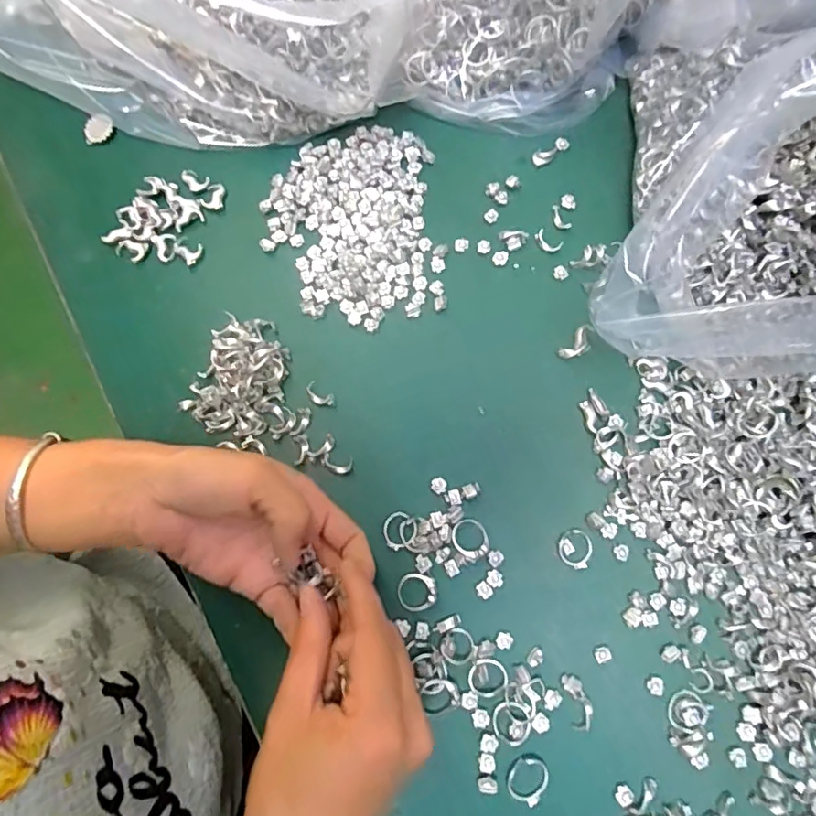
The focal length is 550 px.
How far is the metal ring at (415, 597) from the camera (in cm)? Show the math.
Opposite edges: (396, 592), (437, 592)
Real size ≈ 2.4 cm
Apparent size = 437 - 396 = 41 px
Distance from the camera = focal length × real size / apparent size = 550 × 2.4 / 41 = 32.2 cm
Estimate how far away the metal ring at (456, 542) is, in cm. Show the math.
Opposite edges: (473, 519), (473, 561)
Real size ≈ 2.5 cm
Apparent size = 561 - 519 = 42 px
Distance from the camera = focal length × real size / apparent size = 550 × 2.5 / 42 = 32.7 cm
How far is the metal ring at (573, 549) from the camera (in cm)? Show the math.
Opposite edges: (575, 528), (575, 570)
Real size ≈ 2.5 cm
Apparent size = 570 - 528 = 42 px
Distance from the camera = focal length × real size / apparent size = 550 × 2.5 / 42 = 32.7 cm
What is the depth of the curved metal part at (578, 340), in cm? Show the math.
Opposite edges: (590, 326), (561, 358)
Real size ≈ 2.8 cm
Apparent size = √((590 - 561)² + (358 - 326)²) = 43 px
Distance from the camera = focal length × real size / apparent size = 550 × 2.8 / 43 = 35.8 cm
